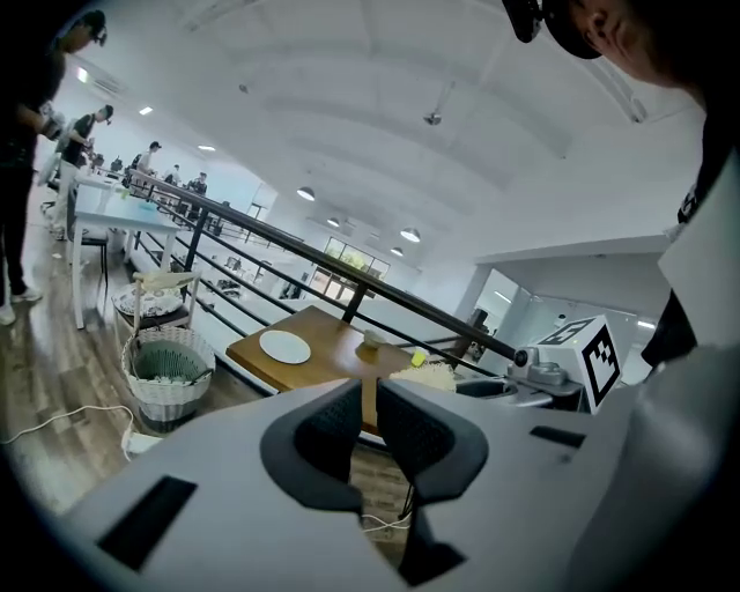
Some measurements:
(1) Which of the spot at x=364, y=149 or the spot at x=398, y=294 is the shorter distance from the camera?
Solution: the spot at x=398, y=294
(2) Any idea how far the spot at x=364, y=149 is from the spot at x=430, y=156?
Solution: 150.1 cm
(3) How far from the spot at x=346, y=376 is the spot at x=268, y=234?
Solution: 97.8 cm
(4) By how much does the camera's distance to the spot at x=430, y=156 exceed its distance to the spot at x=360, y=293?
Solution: 187.9 cm
